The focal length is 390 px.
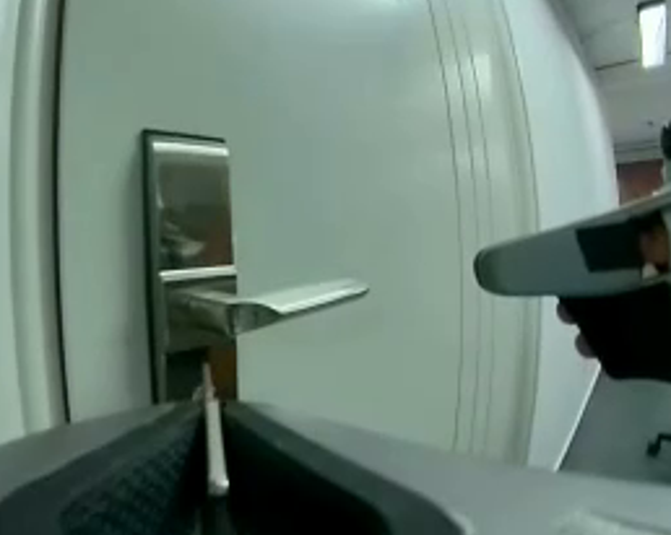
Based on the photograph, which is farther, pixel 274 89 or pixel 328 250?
pixel 328 250

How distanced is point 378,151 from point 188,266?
0.911ft

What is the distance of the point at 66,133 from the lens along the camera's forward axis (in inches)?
7.53

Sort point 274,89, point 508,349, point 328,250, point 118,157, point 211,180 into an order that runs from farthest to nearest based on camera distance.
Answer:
point 508,349 > point 328,250 > point 274,89 > point 211,180 > point 118,157

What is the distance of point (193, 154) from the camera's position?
25.5 centimetres

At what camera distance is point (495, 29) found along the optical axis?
84.7 cm

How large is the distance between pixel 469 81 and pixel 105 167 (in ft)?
2.201

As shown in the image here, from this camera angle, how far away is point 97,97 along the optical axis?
20.4 cm

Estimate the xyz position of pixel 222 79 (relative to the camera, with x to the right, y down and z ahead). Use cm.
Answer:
(-8.4, -15.1, 28.1)

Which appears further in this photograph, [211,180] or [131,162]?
[211,180]

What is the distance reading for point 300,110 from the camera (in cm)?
34.9

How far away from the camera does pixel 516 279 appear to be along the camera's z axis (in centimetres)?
19.2

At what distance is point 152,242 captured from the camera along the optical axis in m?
0.234

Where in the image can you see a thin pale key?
[211, 473]

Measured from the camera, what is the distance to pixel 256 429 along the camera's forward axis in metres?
0.093

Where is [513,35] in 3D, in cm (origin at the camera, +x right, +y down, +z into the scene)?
(50.5, -59.2, 95.4)

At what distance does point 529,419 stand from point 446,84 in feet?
2.667

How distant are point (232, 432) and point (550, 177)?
46.93 inches
